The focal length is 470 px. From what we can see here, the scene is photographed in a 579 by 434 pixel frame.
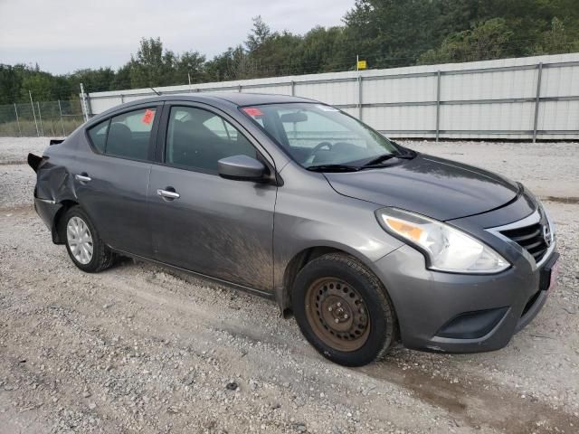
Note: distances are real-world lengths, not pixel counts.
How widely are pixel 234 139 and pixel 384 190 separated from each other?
3.84ft

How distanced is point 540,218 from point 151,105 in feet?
9.99

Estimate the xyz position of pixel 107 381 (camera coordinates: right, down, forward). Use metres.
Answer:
(-1.12, 1.01, 2.89)

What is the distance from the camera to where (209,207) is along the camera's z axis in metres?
3.34

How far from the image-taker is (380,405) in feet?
8.55

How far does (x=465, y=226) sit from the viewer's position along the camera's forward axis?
2.54m

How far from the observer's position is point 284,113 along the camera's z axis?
3.71 m

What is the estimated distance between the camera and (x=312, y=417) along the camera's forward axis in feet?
8.27

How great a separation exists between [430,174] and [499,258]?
89cm

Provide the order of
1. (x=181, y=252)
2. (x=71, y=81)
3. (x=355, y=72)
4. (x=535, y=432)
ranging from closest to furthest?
(x=535, y=432)
(x=181, y=252)
(x=355, y=72)
(x=71, y=81)

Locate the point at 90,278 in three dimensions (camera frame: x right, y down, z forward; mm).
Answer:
(-1940, 597, 4613)

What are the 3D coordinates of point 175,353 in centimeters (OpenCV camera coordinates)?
(-77, 92, 321)

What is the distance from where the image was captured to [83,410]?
103 inches

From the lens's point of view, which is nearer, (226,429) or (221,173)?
(226,429)

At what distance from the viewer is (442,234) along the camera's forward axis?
2.52 m

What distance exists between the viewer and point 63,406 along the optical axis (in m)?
2.67

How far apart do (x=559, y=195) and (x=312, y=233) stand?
20.5 feet

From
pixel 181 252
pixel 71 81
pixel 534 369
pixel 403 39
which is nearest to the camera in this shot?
pixel 534 369

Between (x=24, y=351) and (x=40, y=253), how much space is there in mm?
2405

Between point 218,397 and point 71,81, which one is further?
point 71,81

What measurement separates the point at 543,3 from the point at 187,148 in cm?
4477

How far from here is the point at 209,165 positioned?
3.46 metres

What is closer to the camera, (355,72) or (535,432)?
(535,432)
